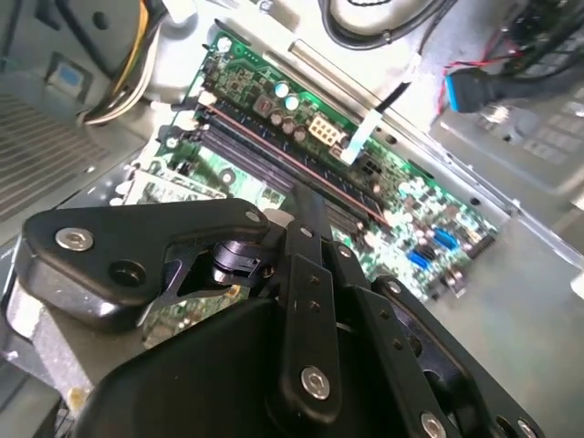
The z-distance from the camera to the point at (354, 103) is 24cm.
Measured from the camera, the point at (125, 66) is 22cm away.
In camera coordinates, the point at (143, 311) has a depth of 7cm.
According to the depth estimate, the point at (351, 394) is 7cm from the camera.
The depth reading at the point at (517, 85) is 17cm.
